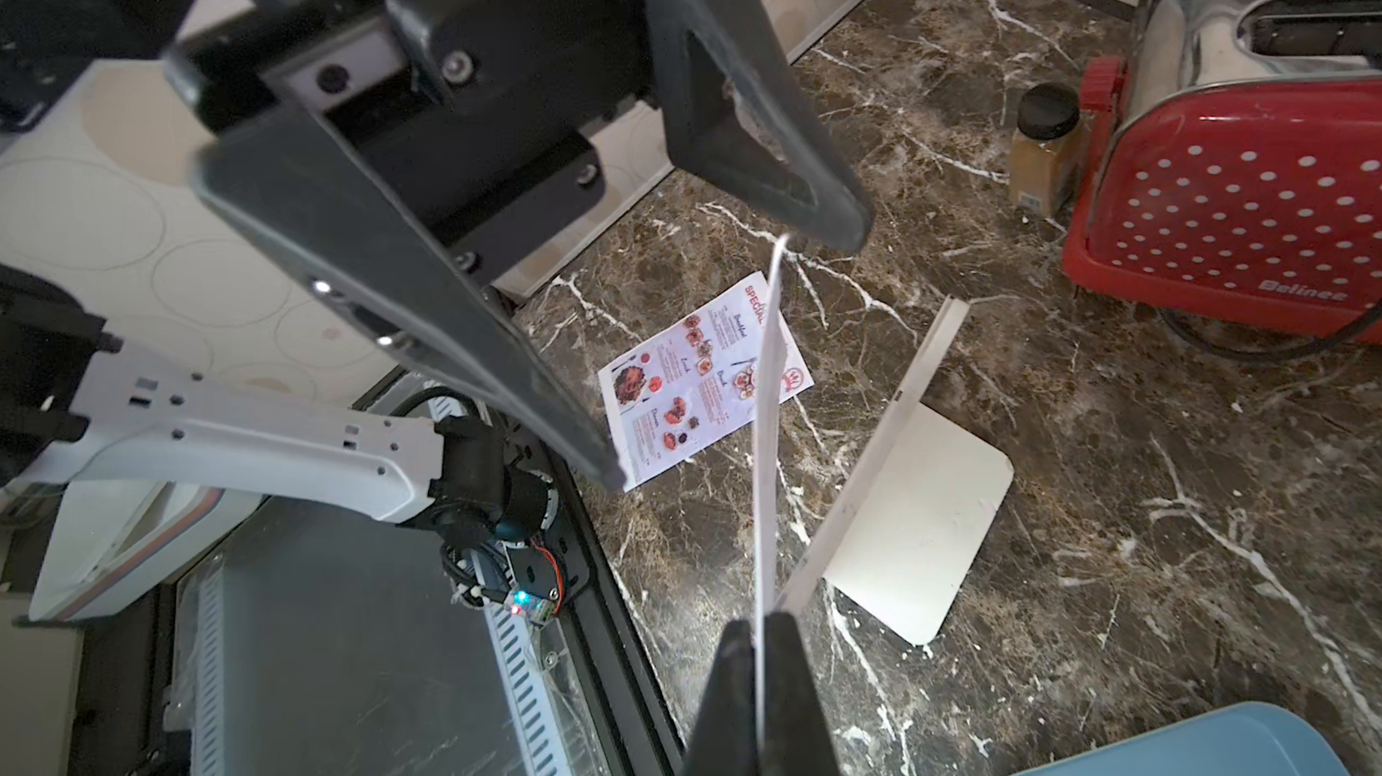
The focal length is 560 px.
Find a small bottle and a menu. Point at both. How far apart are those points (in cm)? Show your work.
Small bottle: pixel (1046, 146), depth: about 43.2 cm
Menu: pixel (680, 385), depth: about 57.0 cm
Gap across the image: about 35.4 cm
Depth gap = 57.0 - 43.2 = 13.8 cm
Distance = sqrt(gap across the image^2 + depth gap^2) = sqrt(35.4^2 + 13.8^2) = 38.0 cm
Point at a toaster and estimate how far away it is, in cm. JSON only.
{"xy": [1285, 156], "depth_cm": 29.2}
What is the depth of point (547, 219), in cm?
15.4
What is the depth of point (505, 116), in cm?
13.2
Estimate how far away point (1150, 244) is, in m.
0.39
